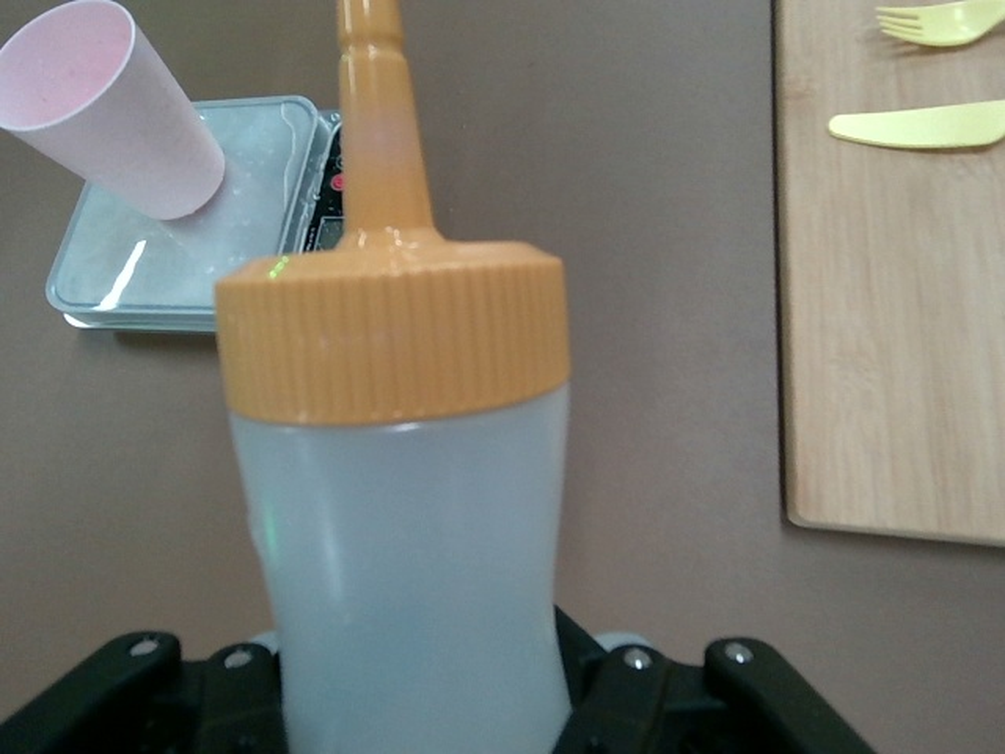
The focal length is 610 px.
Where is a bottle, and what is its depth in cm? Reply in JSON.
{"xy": [396, 362], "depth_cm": 7.0}
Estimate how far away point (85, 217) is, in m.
0.35
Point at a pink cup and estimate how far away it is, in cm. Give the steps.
Location: (88, 66)
Edges: (53, 158), (171, 75)
Apparent size = √((171 − 53)² + (158 − 75)²) = 144 px
True size ≈ 6.5 cm
Depth = focal length × true size ÷ apparent size = 610 × 6.5 ÷ 144 = 27.5 cm
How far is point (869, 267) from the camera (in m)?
0.28
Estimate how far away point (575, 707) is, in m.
0.10
